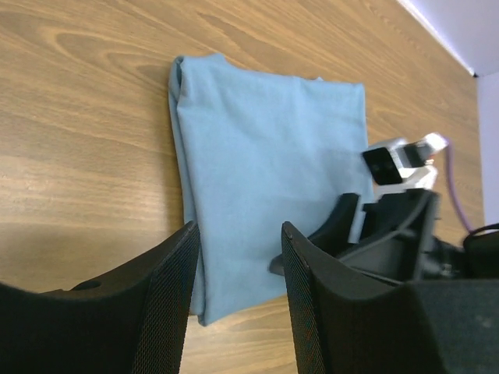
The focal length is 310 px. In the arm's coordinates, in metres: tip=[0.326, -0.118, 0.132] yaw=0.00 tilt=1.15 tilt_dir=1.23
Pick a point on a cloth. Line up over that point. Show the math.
Cloth: pixel (269, 144)
Going straight down, the gripper lands at: (155, 233)
Error right in the picture ≈ 0.111 m
Error up in the picture ≈ 0.092 m
Picture right, in the arm's axes = (cos(yaw), sin(yaw)) = (cos(0.00), sin(0.00)) = (1.000, 0.000)
Picture up, in the arm's axes = (-sin(yaw), cos(yaw)) = (0.000, 1.000)
Move = error right × picture right + error up × picture up = 0.111 × (1.000, 0.000) + 0.092 × (0.000, 1.000) = (0.111, 0.092) m
Target = tip + move = (0.326, -0.118) + (0.111, 0.092) = (0.437, -0.026) m
Distance to move = √(0.111² + 0.092²) = 0.144 m
Lined up to begin with (within 0.02 m)? 0.144 ≥ 0.02, so no
